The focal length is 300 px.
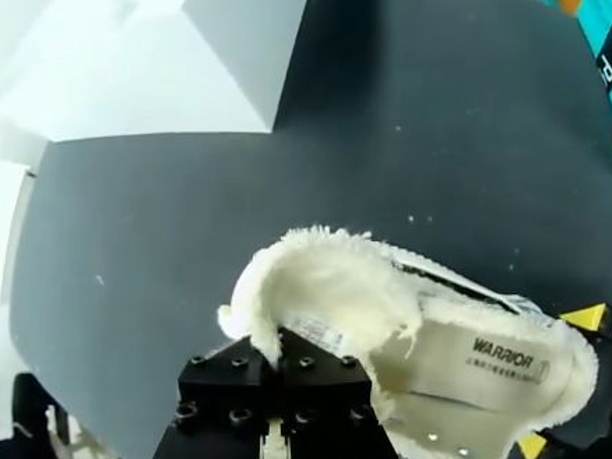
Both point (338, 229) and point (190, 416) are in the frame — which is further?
point (338, 229)

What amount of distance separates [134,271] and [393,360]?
0.759 ft

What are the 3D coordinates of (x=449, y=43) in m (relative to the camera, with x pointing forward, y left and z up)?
(0.222, -0.146, 0.179)

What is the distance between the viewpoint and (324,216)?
0.708 feet

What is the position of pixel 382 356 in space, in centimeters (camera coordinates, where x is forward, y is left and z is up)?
(16.4, -4.8, -7.7)

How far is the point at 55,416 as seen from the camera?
36.00 inches

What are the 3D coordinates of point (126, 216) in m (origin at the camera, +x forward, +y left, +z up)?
(0.256, 0.178, 0.012)

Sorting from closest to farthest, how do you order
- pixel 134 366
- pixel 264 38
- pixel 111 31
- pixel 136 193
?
pixel 111 31
pixel 264 38
pixel 134 366
pixel 136 193

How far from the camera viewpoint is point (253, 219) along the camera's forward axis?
8.91 inches

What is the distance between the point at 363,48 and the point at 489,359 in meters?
0.27

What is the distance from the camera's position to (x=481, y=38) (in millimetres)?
216

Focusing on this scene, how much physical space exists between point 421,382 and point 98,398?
32.1cm

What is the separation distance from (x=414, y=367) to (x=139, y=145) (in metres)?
0.32

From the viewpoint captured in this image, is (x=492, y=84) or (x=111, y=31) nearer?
(x=111, y=31)

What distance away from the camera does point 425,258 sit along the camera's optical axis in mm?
195

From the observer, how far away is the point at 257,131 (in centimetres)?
24.0

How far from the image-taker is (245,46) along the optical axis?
164mm

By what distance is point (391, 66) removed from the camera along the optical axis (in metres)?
0.23

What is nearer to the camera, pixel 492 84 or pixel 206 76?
pixel 206 76

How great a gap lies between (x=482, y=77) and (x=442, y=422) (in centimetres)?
27.4

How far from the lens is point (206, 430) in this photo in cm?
6.1

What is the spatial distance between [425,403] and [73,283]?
0.36 metres

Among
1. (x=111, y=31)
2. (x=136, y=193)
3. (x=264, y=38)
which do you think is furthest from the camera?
(x=136, y=193)
